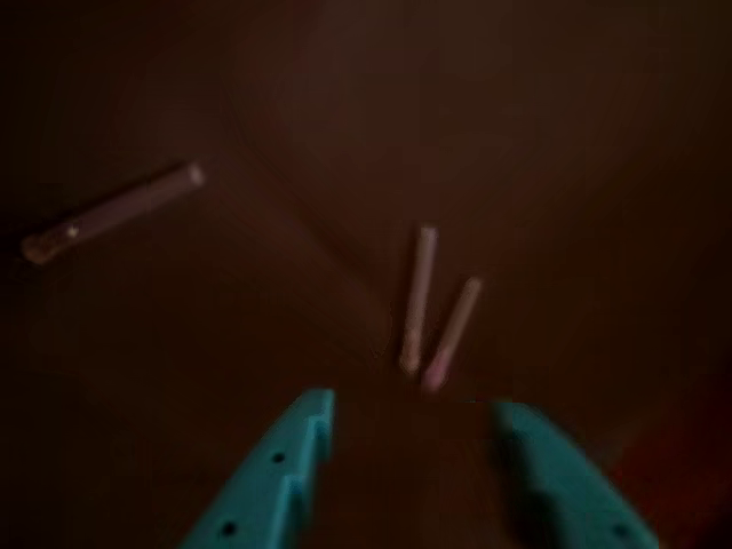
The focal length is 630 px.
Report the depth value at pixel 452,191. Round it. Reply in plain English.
About 9 inches from the camera.
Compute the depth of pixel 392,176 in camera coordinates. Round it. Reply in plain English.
8 inches from the camera.
